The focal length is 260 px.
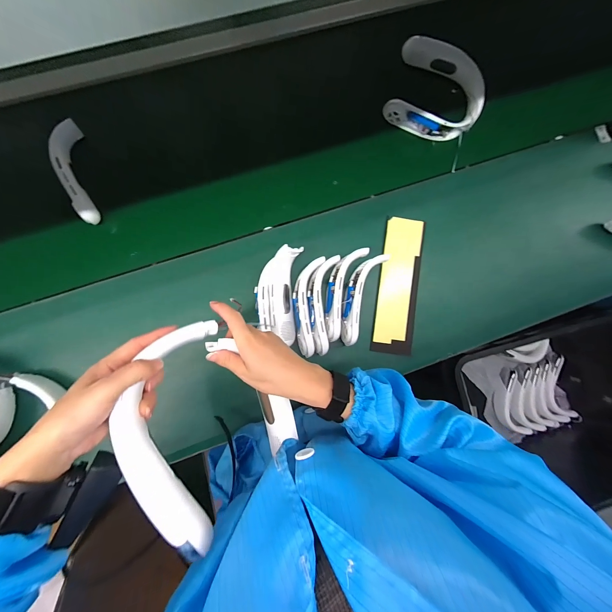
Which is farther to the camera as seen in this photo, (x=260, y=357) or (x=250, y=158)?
(x=250, y=158)

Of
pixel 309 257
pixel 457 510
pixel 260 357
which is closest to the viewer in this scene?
pixel 457 510

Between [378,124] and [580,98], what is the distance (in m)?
0.490

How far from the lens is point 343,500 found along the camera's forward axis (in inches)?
8.06

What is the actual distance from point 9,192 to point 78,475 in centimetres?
96.0

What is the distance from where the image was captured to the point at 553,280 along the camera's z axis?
1.998ft

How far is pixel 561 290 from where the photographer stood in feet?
1.967

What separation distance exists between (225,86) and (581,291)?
104.3 centimetres

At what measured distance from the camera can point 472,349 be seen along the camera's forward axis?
2.039ft

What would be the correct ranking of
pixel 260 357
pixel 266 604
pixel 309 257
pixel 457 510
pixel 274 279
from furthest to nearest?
pixel 309 257 > pixel 274 279 > pixel 260 357 > pixel 457 510 > pixel 266 604

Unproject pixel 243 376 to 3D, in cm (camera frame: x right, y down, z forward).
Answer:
(-7.3, 8.3, 30.7)

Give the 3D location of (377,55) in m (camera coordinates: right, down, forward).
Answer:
(0.186, -0.655, 0.685)

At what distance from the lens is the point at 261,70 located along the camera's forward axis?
0.729 meters

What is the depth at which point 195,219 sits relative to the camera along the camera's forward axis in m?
0.573

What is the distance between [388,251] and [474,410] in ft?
2.458

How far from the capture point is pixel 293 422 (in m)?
0.337

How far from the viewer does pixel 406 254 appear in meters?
0.590

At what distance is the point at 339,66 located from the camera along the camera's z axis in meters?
0.726

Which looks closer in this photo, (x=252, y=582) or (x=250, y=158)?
(x=252, y=582)

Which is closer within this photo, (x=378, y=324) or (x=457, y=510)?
(x=457, y=510)

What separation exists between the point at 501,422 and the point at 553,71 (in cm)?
107.0

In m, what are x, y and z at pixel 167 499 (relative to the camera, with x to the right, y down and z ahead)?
(-0.124, 0.173, 0.234)

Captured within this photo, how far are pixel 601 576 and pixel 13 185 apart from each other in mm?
1270
